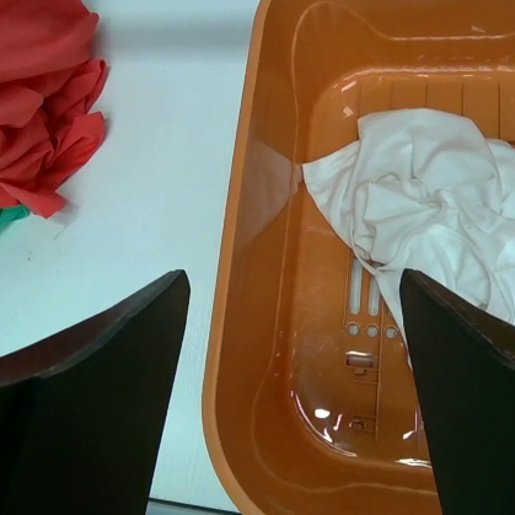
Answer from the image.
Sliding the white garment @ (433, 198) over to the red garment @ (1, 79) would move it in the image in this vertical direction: up.
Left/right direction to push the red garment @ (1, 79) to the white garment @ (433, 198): right.
